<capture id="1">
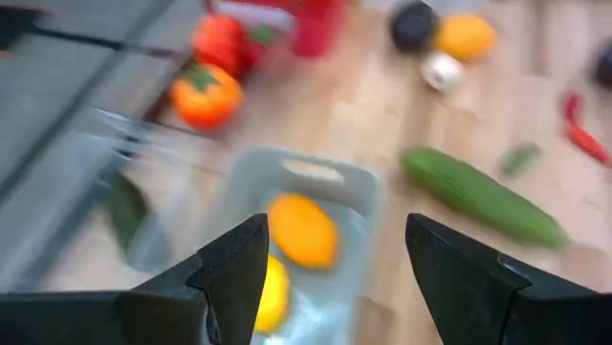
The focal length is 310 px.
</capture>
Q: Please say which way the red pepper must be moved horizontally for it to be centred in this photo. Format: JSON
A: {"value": "left"}
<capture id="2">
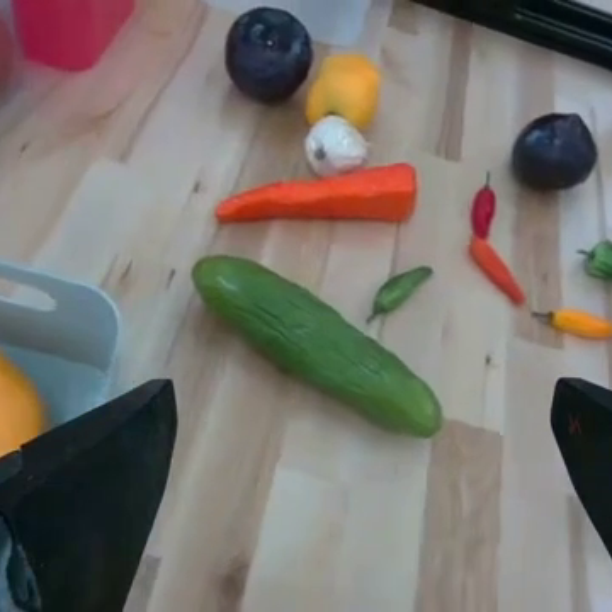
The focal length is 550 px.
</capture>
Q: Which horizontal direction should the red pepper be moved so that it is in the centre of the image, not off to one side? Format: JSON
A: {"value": "left"}
